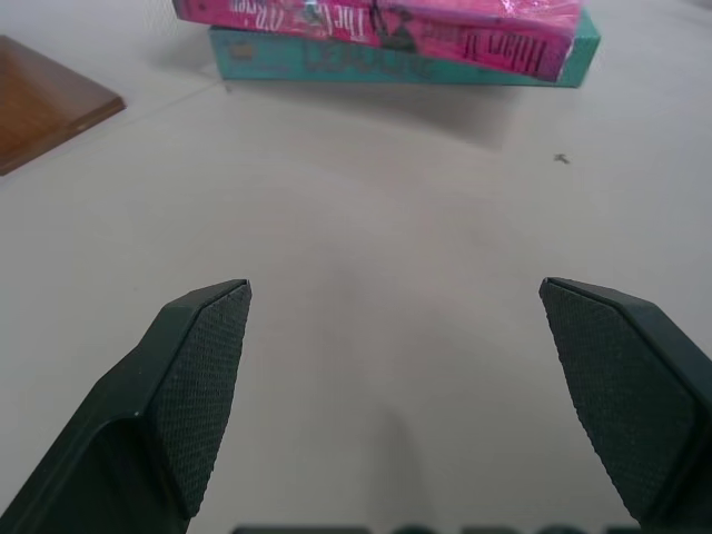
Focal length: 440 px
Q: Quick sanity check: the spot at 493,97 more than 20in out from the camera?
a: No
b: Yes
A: a
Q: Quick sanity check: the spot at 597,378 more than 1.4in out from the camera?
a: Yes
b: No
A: a
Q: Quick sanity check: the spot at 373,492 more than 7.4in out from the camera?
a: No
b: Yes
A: a
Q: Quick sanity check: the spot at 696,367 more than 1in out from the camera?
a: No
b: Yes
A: b
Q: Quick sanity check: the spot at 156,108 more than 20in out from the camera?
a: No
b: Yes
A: a
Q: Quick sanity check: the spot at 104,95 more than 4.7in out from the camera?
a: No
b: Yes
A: b
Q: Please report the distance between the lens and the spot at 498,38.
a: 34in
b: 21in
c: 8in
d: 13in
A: c
